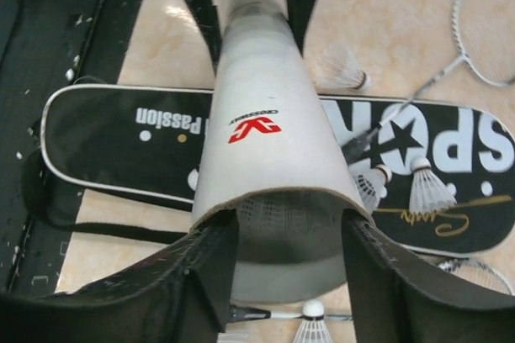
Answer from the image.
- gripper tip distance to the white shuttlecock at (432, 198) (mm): 393
